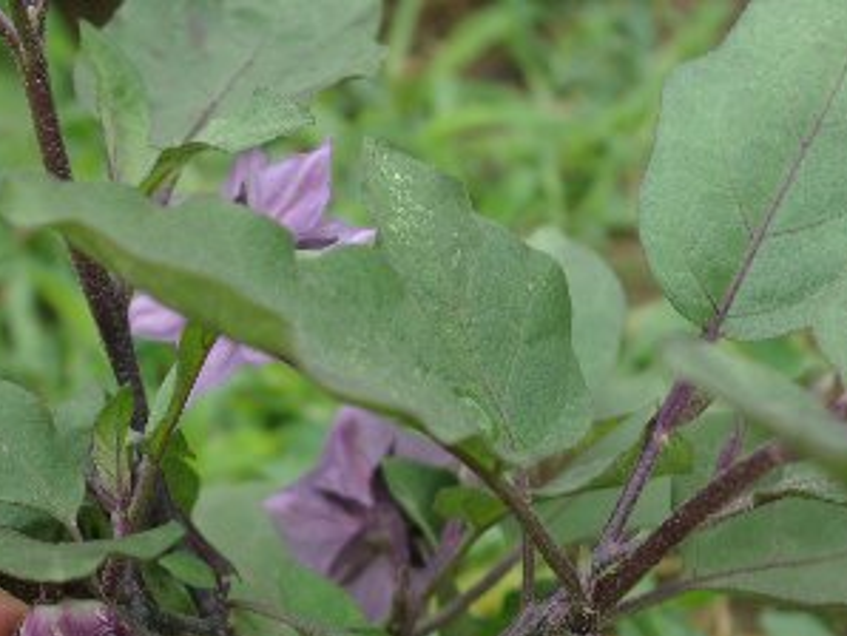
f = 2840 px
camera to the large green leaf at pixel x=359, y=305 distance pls Relative to the camera, the large green leaf at pixel x=359, y=305 sits at a depth of 587 millimeters.
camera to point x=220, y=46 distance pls Relative to the camera, point x=220, y=46 sits at a depth of 708 millimeters.
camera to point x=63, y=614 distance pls Relative to the camera, point x=63, y=614 sits at a depth of 627 millimeters.
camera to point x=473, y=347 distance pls Relative to the camera, point x=473, y=347 sits at a depth of 620 millimeters.
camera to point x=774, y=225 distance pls Relative to the camera, point x=774, y=225 sits at a depth of 654 millimeters.
